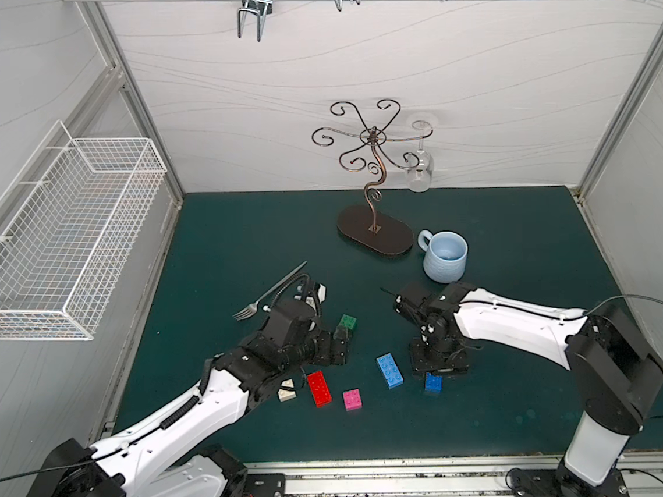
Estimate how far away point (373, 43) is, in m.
0.918
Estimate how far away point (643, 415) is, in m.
0.474
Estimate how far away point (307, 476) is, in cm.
78.8
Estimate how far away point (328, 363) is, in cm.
74.2
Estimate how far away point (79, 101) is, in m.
0.838
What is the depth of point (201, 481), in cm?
59.4
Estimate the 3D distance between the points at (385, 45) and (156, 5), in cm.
47.5
